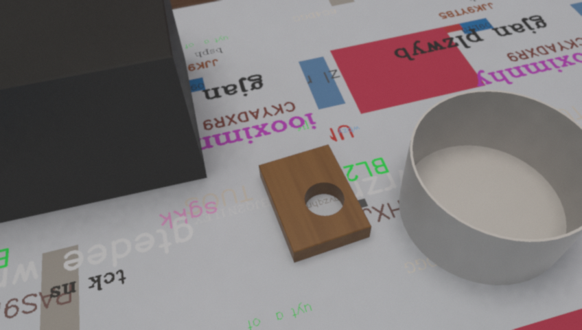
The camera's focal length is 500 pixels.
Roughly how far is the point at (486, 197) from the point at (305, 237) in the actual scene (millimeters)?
109
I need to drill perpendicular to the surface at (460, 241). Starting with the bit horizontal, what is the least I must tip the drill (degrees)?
1
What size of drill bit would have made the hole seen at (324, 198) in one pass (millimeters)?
22
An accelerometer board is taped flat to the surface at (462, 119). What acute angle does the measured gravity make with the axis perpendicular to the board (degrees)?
89
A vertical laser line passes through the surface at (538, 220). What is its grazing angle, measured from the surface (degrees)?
90
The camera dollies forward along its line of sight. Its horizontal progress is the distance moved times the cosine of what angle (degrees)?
53
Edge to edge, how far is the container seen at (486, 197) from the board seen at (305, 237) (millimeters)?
21
